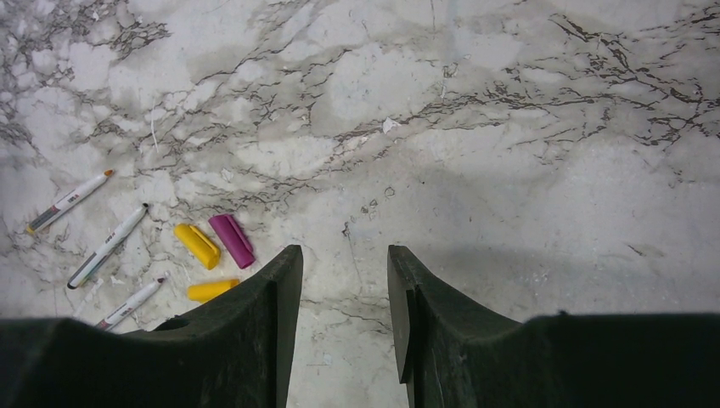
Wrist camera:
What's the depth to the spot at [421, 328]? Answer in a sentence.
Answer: Seen from the camera, the spot at [421, 328] lies at a depth of 77 mm.
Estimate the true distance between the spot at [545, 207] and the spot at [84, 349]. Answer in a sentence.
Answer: The spot at [545, 207] and the spot at [84, 349] are 184 mm apart.
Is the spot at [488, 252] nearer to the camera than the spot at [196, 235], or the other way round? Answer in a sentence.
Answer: Of the spot at [196, 235] and the spot at [488, 252], nearest the camera position is the spot at [488, 252].
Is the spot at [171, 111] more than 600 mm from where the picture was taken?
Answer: No
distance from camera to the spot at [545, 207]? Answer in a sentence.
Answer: The depth of the spot at [545, 207] is 177 mm.
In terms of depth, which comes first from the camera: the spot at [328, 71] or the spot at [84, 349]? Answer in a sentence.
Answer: Looking at the spot at [328, 71] and the spot at [84, 349], what sits nearer the lens is the spot at [84, 349].
